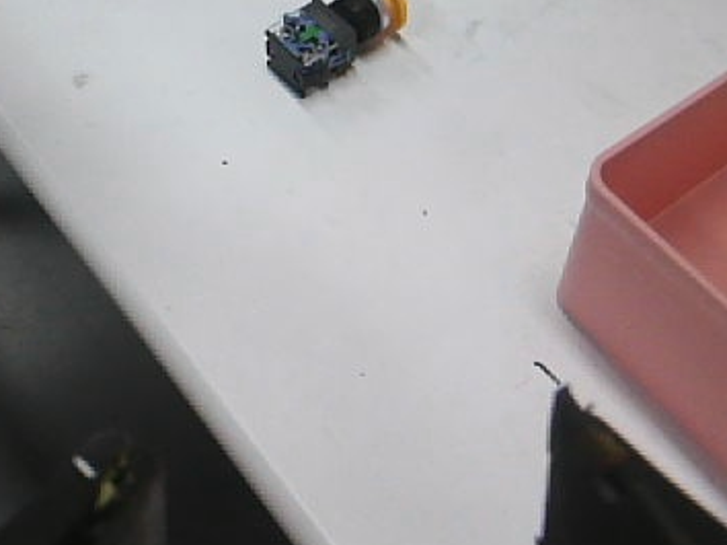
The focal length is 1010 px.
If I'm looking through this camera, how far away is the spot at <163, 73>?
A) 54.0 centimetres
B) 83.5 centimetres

A) 54.0 centimetres

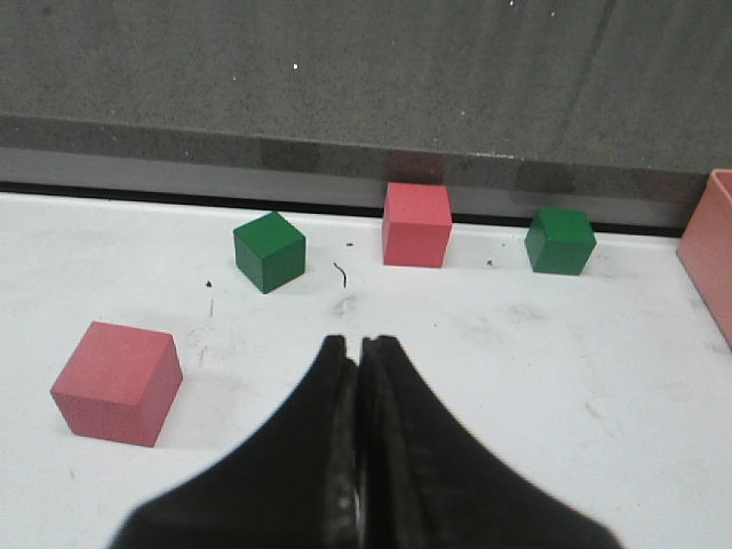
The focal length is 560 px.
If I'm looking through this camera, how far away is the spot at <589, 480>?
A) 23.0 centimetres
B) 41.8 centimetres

B) 41.8 centimetres

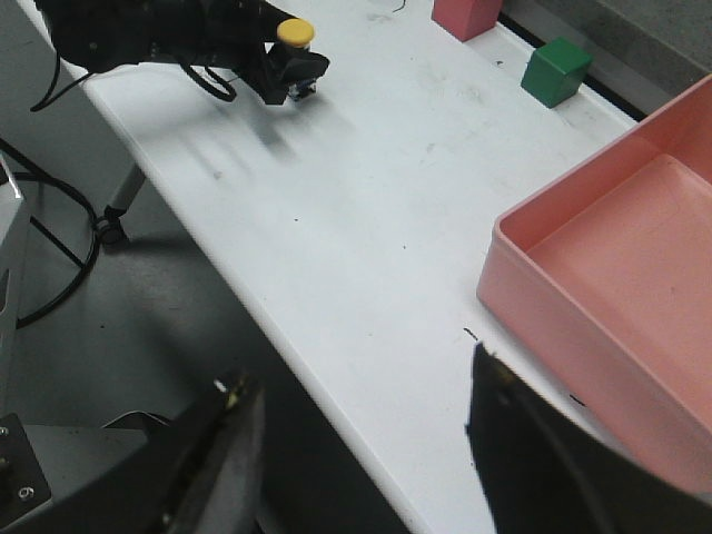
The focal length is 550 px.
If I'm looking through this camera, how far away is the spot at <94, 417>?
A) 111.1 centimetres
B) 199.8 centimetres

A) 111.1 centimetres

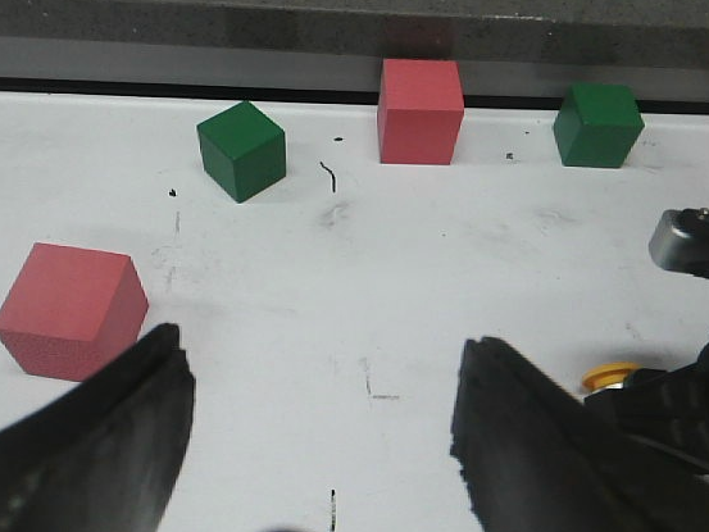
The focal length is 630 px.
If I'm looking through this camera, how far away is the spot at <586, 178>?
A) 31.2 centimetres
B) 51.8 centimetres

B) 51.8 centimetres

